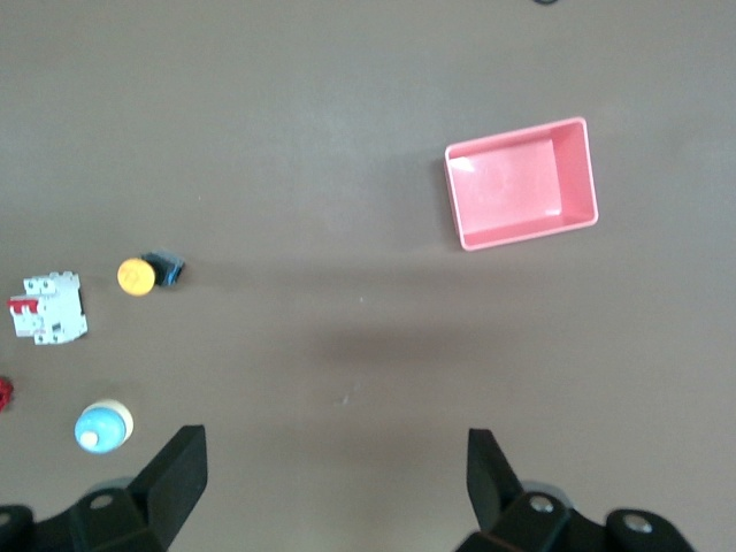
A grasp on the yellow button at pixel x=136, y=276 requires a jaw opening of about 1.6 inches.
